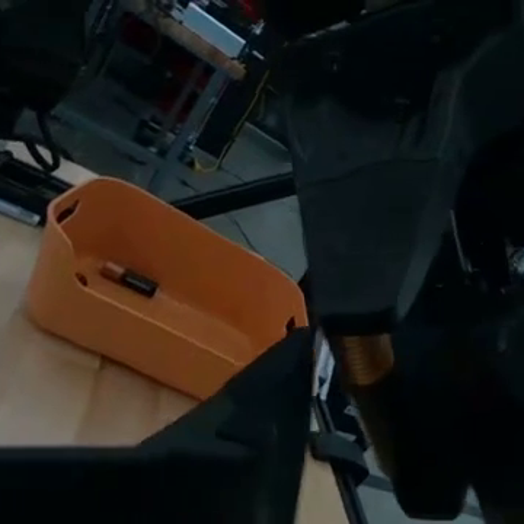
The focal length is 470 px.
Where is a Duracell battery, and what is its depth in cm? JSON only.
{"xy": [125, 277], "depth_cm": 41.9}
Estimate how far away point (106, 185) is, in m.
0.396
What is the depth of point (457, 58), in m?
0.097
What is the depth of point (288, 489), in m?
0.077
